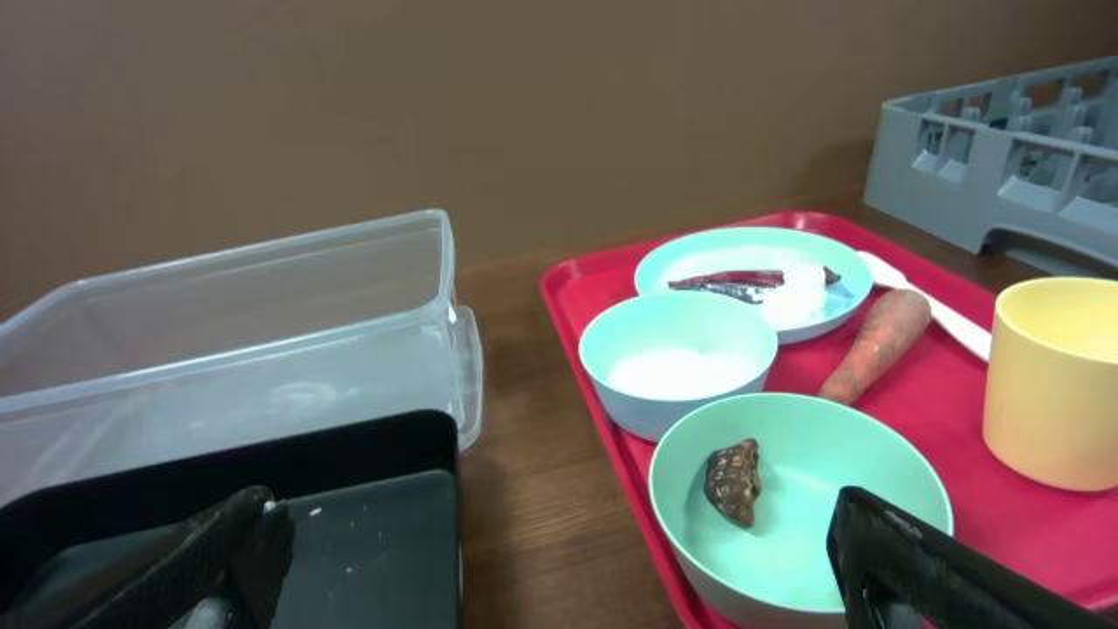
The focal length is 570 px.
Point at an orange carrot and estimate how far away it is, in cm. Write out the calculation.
Pixel: (898, 317)
Edges: (858, 335), (891, 364)
Size in the image = sqrt((891 - 858)^2 + (364 - 335)^2) = 44 px
Physical size: about 2.6 cm
Distance = focal length * physical size / size in the image = 570 * 2.6 / 44 = 33.7 cm
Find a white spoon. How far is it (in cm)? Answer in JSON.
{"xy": [886, 273], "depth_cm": 44.9}
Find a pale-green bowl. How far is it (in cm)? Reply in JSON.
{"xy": [759, 573], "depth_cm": 25.8}
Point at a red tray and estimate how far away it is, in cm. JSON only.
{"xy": [1038, 526], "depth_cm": 26.0}
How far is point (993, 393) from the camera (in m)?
0.280
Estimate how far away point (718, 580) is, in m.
0.208
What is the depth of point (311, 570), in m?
0.298
